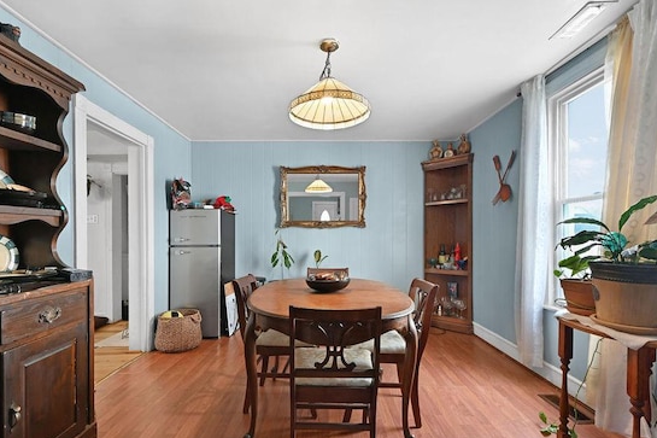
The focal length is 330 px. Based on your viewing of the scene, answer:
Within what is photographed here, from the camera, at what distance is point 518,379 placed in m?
2.69

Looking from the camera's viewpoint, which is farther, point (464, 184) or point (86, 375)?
point (464, 184)

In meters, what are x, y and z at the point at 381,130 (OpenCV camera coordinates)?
(0.63, -1.06, 4.06)

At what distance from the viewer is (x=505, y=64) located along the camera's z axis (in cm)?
255

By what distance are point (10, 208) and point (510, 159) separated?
3668 mm

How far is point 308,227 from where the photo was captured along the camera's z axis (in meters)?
4.38

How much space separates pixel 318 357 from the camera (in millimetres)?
1806

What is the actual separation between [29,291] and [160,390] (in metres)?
1.41

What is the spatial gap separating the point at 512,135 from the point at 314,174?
228 cm

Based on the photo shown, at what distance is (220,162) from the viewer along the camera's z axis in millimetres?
4403

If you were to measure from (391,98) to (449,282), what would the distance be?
245cm

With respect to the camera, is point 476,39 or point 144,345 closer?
point 476,39

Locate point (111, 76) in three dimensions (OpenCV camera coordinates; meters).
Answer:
(-1.72, -1.12, 2.62)

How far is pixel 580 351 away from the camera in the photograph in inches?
91.8

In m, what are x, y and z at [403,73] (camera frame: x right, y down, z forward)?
(0.58, -1.13, 2.64)

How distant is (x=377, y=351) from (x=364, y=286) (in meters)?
0.99

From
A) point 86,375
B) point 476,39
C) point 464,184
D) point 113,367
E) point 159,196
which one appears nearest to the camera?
point 86,375

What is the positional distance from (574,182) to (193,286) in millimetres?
3690

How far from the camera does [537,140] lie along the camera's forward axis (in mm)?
2745

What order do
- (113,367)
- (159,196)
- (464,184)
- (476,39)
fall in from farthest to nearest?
(464,184) > (159,196) > (113,367) > (476,39)

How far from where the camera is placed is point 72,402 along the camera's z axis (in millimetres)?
1659

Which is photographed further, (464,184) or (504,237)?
(464,184)

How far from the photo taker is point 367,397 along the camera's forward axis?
155 cm
